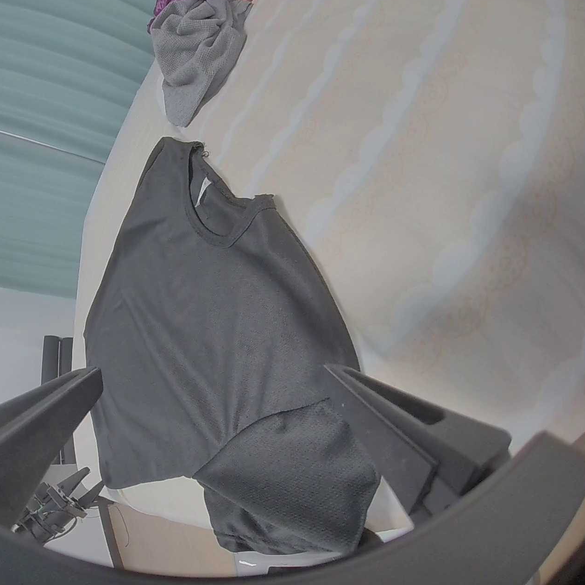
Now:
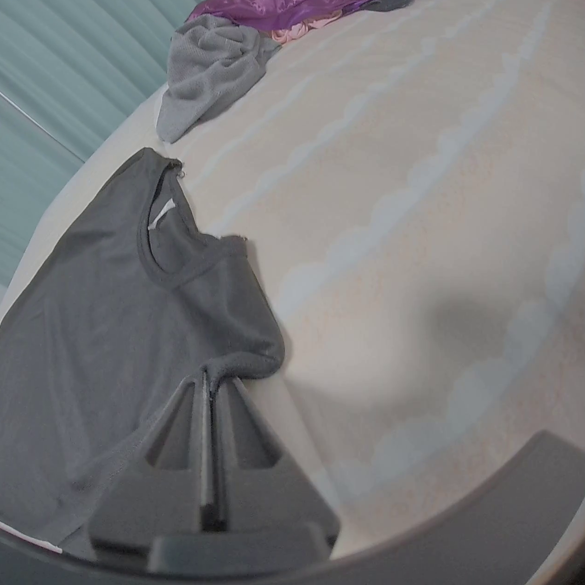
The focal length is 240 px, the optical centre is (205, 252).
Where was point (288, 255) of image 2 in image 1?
[306, 198]
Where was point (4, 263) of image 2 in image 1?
[62, 279]
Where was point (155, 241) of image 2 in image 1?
[203, 215]
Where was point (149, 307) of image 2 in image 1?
[216, 265]
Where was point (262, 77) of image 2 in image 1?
[245, 42]
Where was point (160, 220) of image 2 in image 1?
[203, 197]
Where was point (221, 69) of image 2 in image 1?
[207, 50]
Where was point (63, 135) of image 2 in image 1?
[75, 146]
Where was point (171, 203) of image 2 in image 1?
[207, 180]
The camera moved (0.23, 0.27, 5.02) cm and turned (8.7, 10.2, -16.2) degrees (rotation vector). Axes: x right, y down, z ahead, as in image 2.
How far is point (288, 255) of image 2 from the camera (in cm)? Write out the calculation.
In image 1: (306, 198)
Lens distortion: too large to triangulate
Estimated depth ~ 12.2 cm
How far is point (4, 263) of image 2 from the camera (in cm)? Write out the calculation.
In image 1: (62, 279)
Lens distortion: too large to triangulate
Estimated depth ~ 186.2 cm
